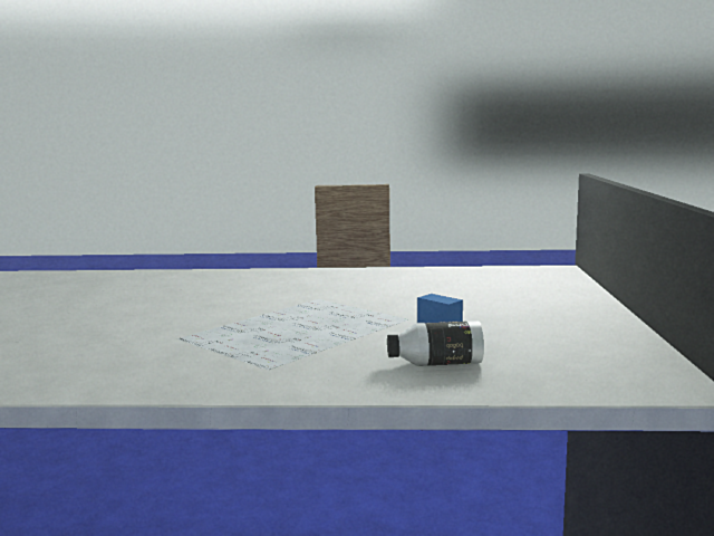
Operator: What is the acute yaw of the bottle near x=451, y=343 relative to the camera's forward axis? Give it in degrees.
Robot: 86
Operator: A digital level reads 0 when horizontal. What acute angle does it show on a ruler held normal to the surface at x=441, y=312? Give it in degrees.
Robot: 0
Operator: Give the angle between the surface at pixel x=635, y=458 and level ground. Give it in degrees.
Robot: 90
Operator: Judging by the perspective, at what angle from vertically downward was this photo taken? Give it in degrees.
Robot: 78
